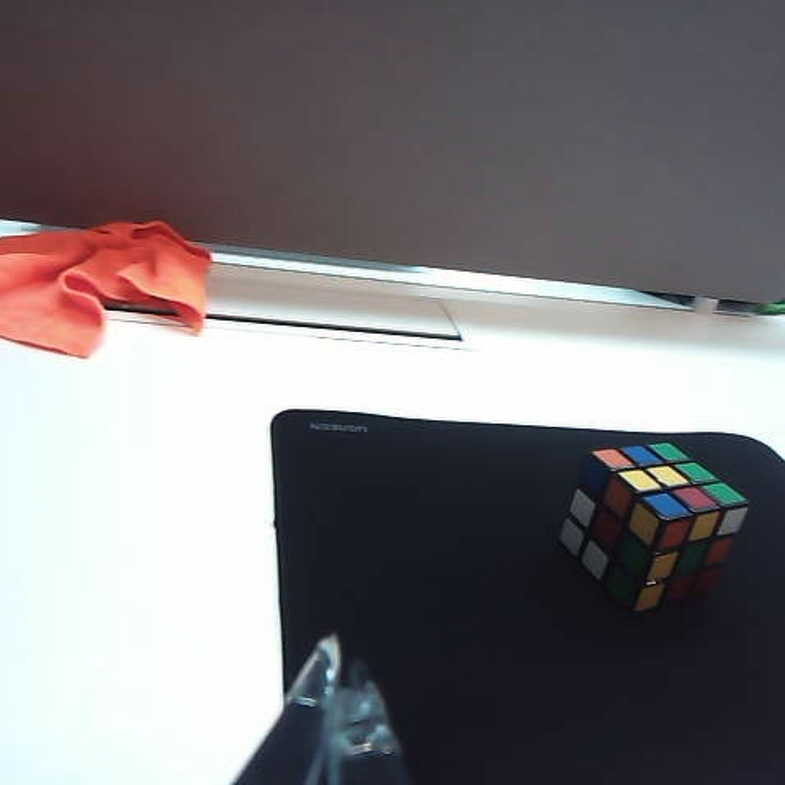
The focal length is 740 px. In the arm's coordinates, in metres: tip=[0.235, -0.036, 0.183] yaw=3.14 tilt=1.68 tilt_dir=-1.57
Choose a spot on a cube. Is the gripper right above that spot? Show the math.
Cube: at (654, 524)
Going straight down, the gripper lands: below the image
Offset right in the image ~ 0.133 m
Offset up in the image ~ 0.215 m
Image right, in the arm's axes = (cos(yaw), sin(yaw)) = (cos(3.14), sin(3.14)) = (-1.000, 0.002)
Image up, in the arm's axes = (-sin(yaw), cos(yaw)) = (-0.002, -1.000)
Move = offset right * image right + offset up * image up = 0.133 * (-1.000, 0.002) + 0.215 * (-0.002, -1.000) = (-0.133, -0.215) m
Goal = tip + move = (0.235, -0.036) + (-0.133, -0.215) = (0.102, -0.251) m
Distance to move = sqrt((-0.133)**2 + (-0.215)**2) = 0.253 m
Lined up (within 0.02 m)? 0.253 >= 0.02, so no
